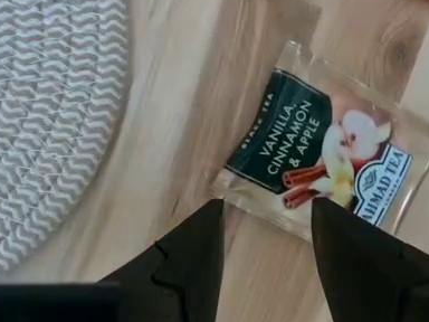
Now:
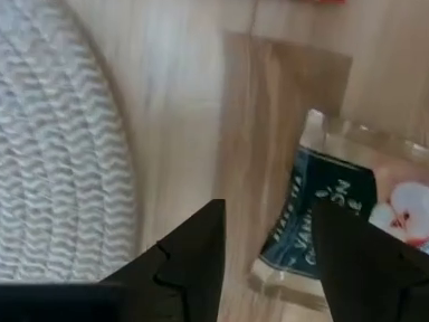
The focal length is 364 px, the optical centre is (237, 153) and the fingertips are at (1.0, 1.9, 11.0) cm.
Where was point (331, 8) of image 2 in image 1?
out of view
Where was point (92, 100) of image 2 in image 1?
out of view
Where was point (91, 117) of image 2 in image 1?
[103, 3]
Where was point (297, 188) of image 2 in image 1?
[268, 103]
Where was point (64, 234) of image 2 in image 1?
[44, 110]
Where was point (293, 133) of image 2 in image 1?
[270, 58]
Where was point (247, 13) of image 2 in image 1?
out of view
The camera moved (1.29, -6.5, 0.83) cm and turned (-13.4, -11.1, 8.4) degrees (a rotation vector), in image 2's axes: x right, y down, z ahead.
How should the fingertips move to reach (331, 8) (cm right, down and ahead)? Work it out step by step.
In image 1: out of view, so can't triangulate
Depth ≈ 10.6 cm
Right of the camera = (x - centre x) × depth / focal length = (331 - 237) × 10.6 / 364 = 2.7 cm
Down from the camera = (y - centre y) × depth / focal length = (8 - 153) × 10.6 / 364 = -4.2 cm
Offset = (right, down, depth) - fingertips = (2.7, -4.2, 10.6) - (1.0, 1.9, 11.0) = (1.7, -6.1, -0.4) cm
Between the fingers? no
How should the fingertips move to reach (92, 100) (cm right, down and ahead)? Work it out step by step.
In image 1: out of view, so can't triangulate
Depth ≈ 11.2 cm
Right of the camera = (x - centre x) × depth / focal length = (92 - 237) × 11.2 / 364 = -4.5 cm
Down from the camera = (y - centre y) × depth / focal length = (100 - 153) × 11.2 / 364 = -1.6 cm
Offset = (right, down, depth) - fingertips = (-4.5, -1.6, 11.2) - (1.0, 1.9, 11.0) = (-5.5, -3.5, 0.2) cm
Between the fingers? no
